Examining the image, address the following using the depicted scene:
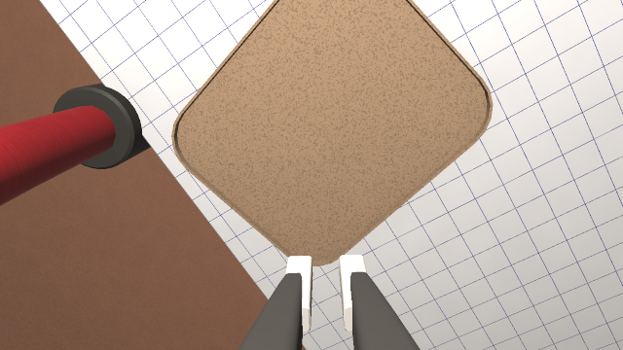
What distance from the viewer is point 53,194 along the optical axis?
1.406m

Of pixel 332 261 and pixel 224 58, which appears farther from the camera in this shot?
pixel 332 261

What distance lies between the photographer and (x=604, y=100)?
0.383m

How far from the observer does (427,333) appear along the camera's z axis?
488 millimetres

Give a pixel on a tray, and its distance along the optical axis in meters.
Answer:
[331,120], 0.405 meters

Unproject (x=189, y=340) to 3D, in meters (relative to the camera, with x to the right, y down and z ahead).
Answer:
(-0.501, 0.680, 1.582)

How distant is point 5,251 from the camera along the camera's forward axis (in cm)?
150.2

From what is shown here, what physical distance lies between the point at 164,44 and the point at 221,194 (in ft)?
0.555

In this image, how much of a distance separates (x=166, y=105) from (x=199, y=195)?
0.107 metres

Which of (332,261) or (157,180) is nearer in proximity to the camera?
(332,261)

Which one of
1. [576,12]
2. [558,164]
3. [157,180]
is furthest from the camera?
[157,180]

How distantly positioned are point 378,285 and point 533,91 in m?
0.273

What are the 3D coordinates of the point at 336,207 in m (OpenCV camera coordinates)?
(0.028, 0.037, 0.437)

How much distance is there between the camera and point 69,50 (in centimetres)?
123.2

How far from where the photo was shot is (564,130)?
1.297ft

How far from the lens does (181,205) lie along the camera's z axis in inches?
54.49

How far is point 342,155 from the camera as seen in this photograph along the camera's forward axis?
1.368 ft

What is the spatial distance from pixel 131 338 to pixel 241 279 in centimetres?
57.2
